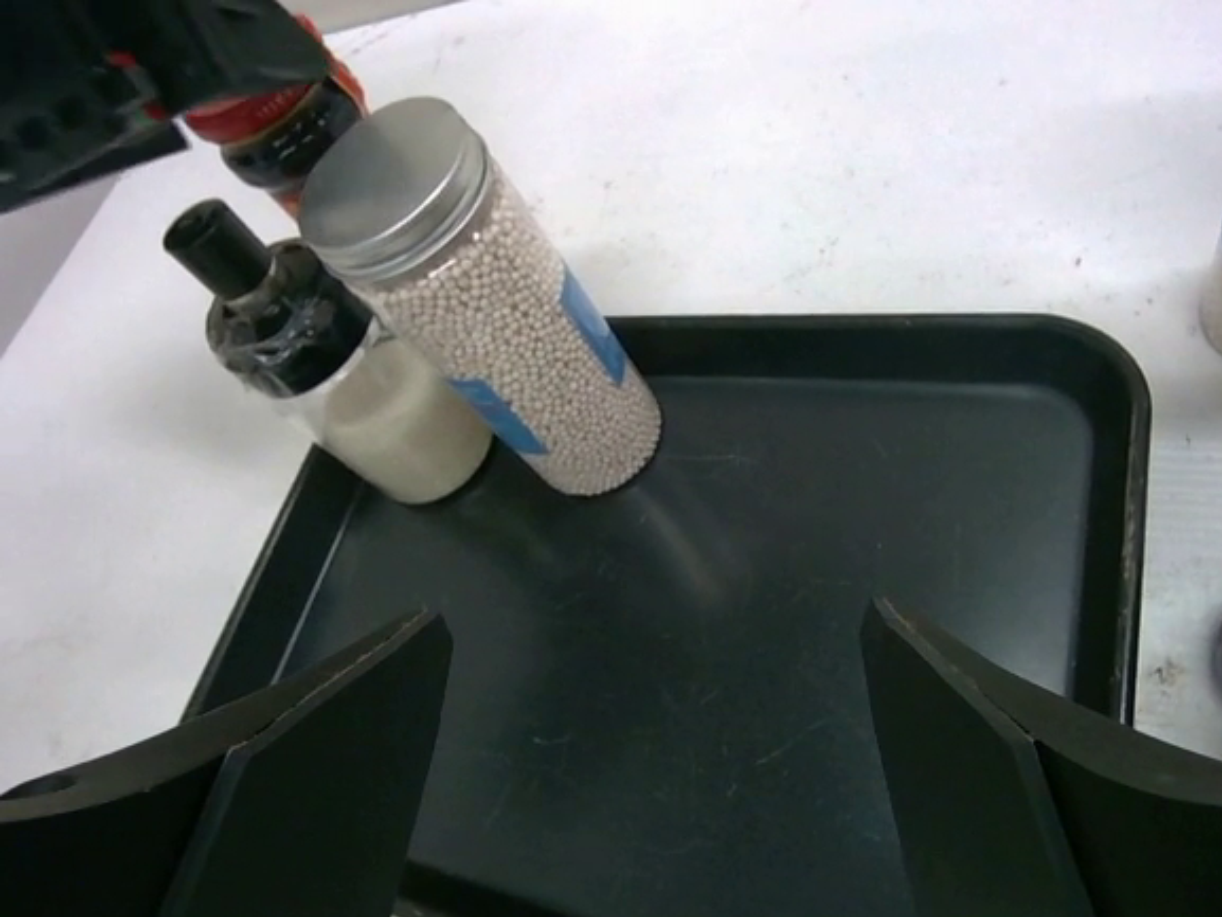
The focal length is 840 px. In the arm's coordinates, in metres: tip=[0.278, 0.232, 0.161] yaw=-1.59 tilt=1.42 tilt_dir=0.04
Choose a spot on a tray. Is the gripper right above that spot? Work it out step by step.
Tray: pixel (657, 824)
Going straight down, the gripper lands at: (827, 788)
Offset right in the image ≈ -0.057 m
Offset up in the image ≈ -0.007 m
Image right, in the arm's axes = (cos(yaw), sin(yaw)) = (cos(-1.59), sin(-1.59)) = (-0.019, -1.000)
Image up, in the arm's axes = (-sin(yaw), cos(yaw)) = (1.000, -0.019)
Move = offset right · image right + offset up · image up = -0.057 · (-0.019, -1.000) + (-0.007) · (1.000, -0.019) = (-0.006, 0.057) m
Goal = tip + move = (0.278, 0.232) + (-0.006, 0.057) = (0.272, 0.289) m
Distance to move = √((-0.006)² + 0.057²) = 0.057 m
Lined up (within 0.02 m)? 0.057 ≥ 0.02, so no
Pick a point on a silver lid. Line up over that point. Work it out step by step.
Silver lid: pixel (397, 185)
Going straight down, the gripper lands at: (827, 788)
Offset right in the image ≈ -0.072 m
Offset up in the image ≈ 0.135 m
Image right, in the arm's axes = (cos(yaw), sin(yaw)) = (cos(-1.59), sin(-1.59)) = (-0.019, -1.000)
Image up, in the arm's axes = (-sin(yaw), cos(yaw)) = (1.000, -0.019)
Move = offset right · image right + offset up · image up = -0.072 · (-0.019, -1.000) + 0.135 · (1.000, -0.019) = (0.136, 0.069) m
Goal = tip + move = (0.278, 0.232) + (0.136, 0.069) = (0.414, 0.301) m
Distance to move = √(0.136² + 0.069²) = 0.153 m
Lined up before the move (within 0.02 m)? 0.153 ≥ 0.02, so no
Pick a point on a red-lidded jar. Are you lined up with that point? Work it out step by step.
Red-lidded jar: pixel (276, 136)
Going straight down, the gripper lands at: (827, 788)
Offset right in the image ≈ -0.171 m
Offset up in the image ≈ 0.241 m
Image right, in the arm's axes = (cos(yaw), sin(yaw)) = (cos(-1.59), sin(-1.59)) = (-0.019, -1.000)
Image up, in the arm's axes = (-sin(yaw), cos(yaw)) = (1.000, -0.019)
Move = offset right · image right + offset up · image up = -0.171 · (-0.019, -1.000) + 0.241 · (1.000, -0.019) = (0.244, 0.166) m
Goal = tip + move = (0.278, 0.232) + (0.244, 0.166) = (0.522, 0.398) m
Distance to move = √(0.244² + 0.166²) = 0.295 m
Lined up (within 0.02 m)? 0.295 ≥ 0.02, so no
